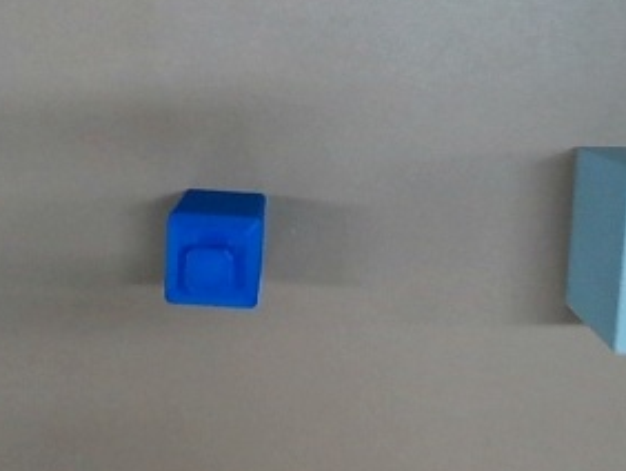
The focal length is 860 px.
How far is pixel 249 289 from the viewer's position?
1.367ft

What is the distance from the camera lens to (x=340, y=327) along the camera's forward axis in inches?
19.55

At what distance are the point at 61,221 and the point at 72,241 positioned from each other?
0.01m

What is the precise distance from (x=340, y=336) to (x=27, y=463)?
0.20 metres

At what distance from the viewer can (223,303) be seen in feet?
1.38

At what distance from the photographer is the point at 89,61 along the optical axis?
45.8cm

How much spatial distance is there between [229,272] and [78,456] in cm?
18.6

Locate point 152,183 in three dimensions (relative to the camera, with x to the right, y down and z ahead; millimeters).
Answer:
(-90, -29, 475)

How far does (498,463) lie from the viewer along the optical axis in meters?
0.52

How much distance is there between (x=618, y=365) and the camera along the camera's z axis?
50.5cm

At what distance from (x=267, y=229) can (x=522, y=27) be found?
17.6 centimetres

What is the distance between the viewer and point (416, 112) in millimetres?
469

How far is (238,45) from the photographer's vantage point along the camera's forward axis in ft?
1.50

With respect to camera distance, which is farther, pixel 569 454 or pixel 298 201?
pixel 569 454

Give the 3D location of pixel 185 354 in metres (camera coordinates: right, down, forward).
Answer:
(-0.075, 0.069, 0.498)

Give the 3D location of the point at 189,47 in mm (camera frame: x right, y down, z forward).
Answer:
(-67, -102, 458)

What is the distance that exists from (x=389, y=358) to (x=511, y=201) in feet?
0.37

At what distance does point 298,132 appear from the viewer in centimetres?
47.0

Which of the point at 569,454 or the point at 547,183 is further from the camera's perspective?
the point at 569,454

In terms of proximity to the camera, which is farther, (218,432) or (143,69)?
(218,432)

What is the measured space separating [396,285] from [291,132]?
0.346ft
